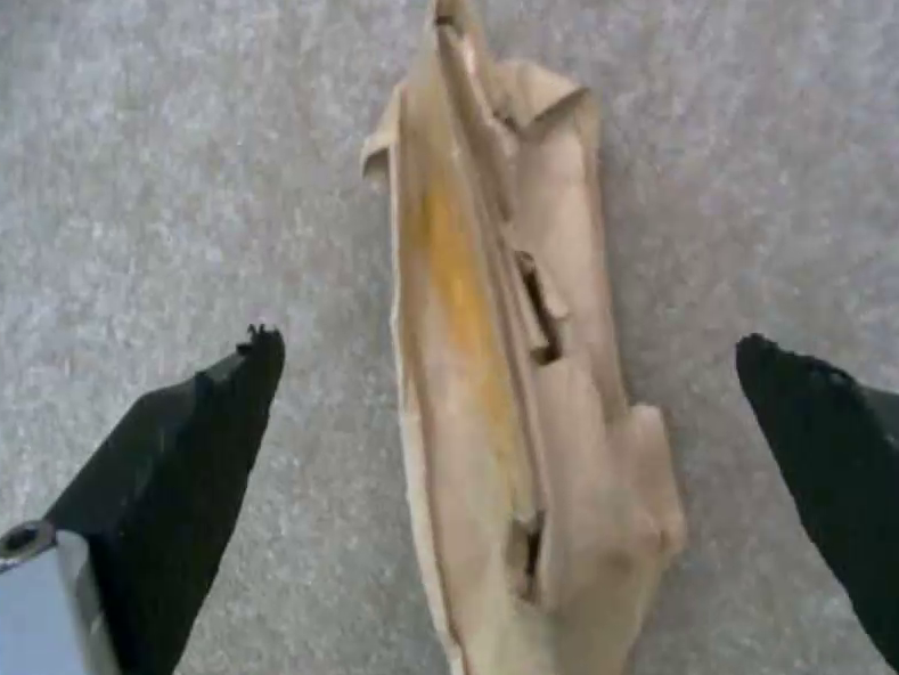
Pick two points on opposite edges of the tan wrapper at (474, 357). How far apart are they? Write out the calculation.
Physical span ~ 7.8 cm
Edge pixels: (397, 371), (615, 333)
Span in the image = sqrt((615 - 397)**2 + (371 - 333)**2) = 221 px
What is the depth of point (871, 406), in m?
0.090
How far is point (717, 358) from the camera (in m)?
0.205
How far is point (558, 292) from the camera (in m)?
0.194
